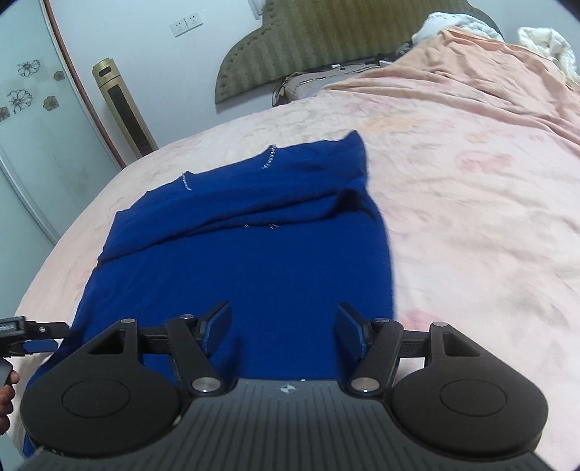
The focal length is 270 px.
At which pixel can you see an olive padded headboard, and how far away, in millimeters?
(326, 43), 1165 millimeters

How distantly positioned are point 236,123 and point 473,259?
0.67m

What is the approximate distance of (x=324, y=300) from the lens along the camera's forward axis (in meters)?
0.20

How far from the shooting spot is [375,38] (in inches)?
45.21

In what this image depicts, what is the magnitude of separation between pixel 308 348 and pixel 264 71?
57.49 inches

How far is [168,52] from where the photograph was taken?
1.11 meters

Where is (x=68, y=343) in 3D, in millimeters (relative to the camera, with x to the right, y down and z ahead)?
(-263, 121, 231)

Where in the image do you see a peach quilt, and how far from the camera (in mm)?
[471,79], 397 mm

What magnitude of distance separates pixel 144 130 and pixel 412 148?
133.0cm

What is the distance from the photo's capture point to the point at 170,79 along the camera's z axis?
1.21 meters

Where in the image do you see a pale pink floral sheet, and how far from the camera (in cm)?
(471, 225), 20.0 cm

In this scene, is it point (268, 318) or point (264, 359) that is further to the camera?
point (268, 318)

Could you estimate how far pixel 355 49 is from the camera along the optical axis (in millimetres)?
1195

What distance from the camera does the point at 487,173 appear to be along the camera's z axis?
0.778ft

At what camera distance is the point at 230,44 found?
45.15 inches

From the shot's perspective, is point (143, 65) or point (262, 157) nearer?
point (262, 157)

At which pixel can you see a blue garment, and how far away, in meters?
(246,261), 0.261 meters

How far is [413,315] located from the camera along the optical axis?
0.546 ft

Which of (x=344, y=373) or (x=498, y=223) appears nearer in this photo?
(x=344, y=373)

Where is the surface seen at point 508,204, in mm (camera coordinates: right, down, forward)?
(217, -37, 197)

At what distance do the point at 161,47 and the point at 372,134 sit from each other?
141.7 cm
